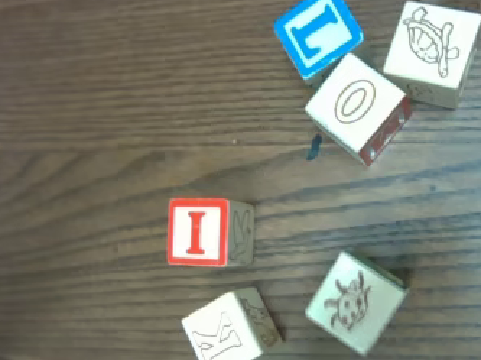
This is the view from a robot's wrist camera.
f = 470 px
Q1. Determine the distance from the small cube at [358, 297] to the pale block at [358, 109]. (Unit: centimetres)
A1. 7.5 cm

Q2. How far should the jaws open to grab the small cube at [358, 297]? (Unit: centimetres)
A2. 3.0 cm

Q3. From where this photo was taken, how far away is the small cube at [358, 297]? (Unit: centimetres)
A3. 18.6 cm

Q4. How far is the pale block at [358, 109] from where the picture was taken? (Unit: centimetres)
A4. 18.7 cm

